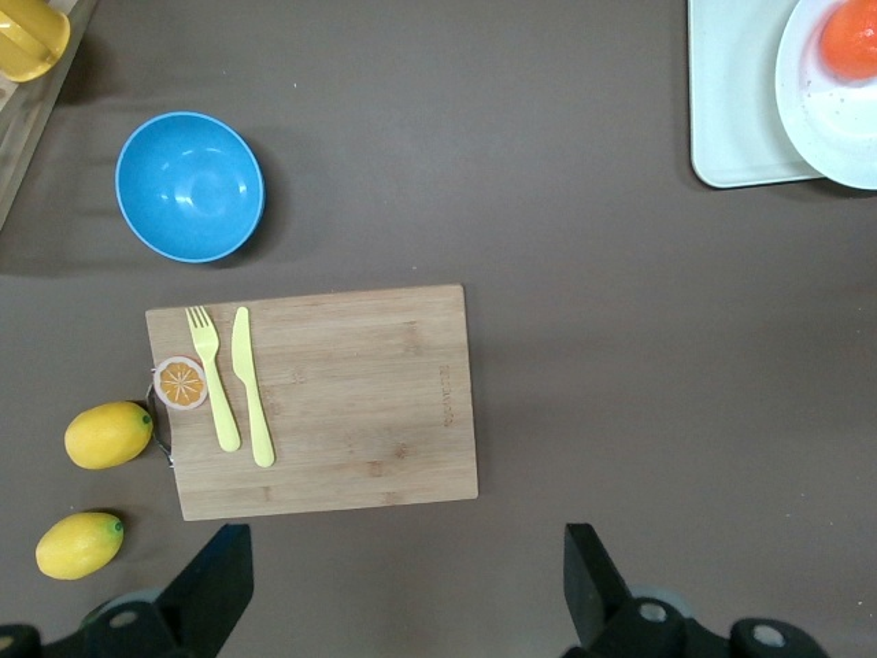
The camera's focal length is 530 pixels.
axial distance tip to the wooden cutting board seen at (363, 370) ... 39.7 cm.
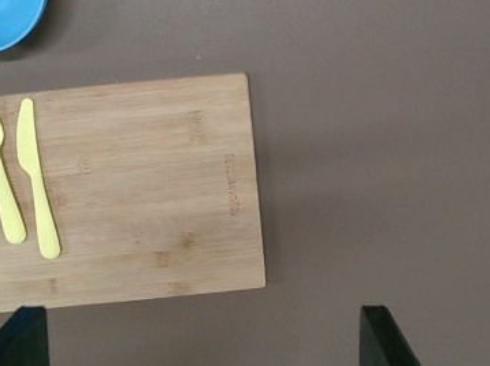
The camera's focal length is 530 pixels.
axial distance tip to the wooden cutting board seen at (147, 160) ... 39.6 cm.
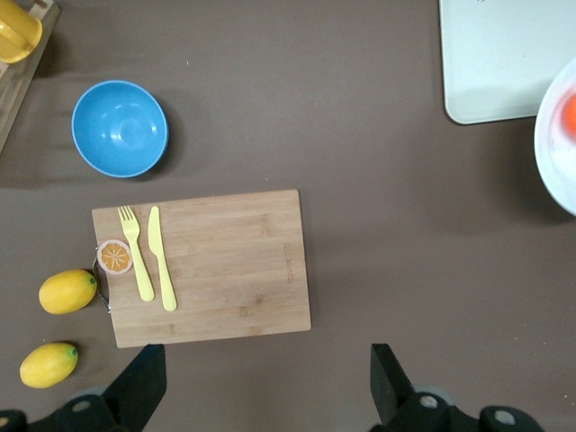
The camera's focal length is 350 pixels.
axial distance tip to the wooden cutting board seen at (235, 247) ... 39.9 cm.
